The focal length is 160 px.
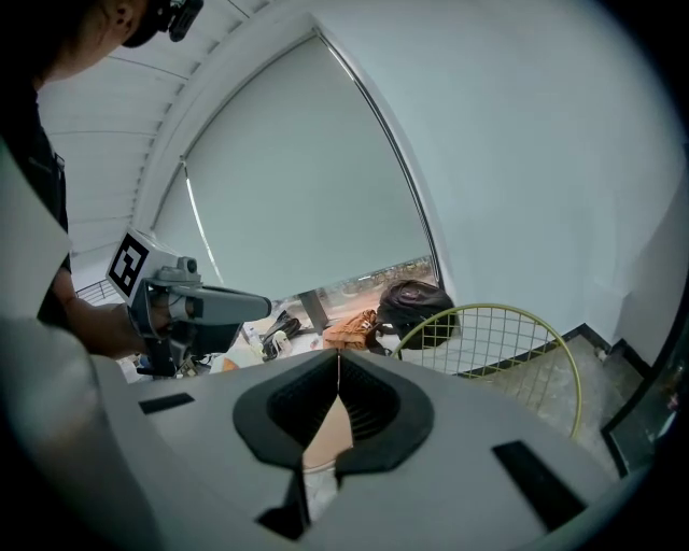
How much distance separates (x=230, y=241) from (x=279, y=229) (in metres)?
0.535

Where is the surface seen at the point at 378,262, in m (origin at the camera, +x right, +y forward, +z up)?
(0.203, 0.886, 0.051)

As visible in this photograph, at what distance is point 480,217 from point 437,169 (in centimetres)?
25.1

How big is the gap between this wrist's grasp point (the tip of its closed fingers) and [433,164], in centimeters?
70.3

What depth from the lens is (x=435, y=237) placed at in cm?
71.2

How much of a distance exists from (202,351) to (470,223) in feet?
2.686

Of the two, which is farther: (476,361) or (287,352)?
(287,352)

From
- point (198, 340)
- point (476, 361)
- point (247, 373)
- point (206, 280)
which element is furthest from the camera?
point (206, 280)

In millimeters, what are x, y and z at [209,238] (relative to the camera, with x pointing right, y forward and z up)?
(-1247, 1279, 310)

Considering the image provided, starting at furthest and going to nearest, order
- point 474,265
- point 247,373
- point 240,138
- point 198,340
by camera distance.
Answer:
point 240,138, point 474,265, point 198,340, point 247,373

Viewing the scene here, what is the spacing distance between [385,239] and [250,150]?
3.687 ft

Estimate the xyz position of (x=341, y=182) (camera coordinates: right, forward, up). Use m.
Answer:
(0.001, 0.820, 0.481)

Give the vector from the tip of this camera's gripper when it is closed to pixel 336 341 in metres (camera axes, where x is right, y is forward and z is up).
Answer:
(-0.026, 0.855, -0.384)

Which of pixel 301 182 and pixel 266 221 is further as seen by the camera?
pixel 266 221

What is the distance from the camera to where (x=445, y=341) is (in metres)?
0.673

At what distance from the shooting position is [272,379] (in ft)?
0.210

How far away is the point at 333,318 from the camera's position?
132.2cm

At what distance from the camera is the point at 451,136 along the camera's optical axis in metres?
0.446

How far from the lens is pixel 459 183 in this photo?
19.53 inches

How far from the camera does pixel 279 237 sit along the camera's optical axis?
3.391 ft

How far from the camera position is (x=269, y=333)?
1.261 m

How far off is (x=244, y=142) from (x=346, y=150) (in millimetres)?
801

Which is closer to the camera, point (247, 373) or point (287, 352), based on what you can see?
point (247, 373)

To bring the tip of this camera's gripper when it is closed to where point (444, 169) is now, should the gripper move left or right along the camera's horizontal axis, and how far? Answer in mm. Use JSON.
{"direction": "right", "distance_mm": 393}

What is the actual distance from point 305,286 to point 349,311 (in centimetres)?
47.2

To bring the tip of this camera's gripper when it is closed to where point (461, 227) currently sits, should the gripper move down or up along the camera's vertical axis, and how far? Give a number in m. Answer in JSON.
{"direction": "up", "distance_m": 0.223}

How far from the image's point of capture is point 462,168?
0.474 metres
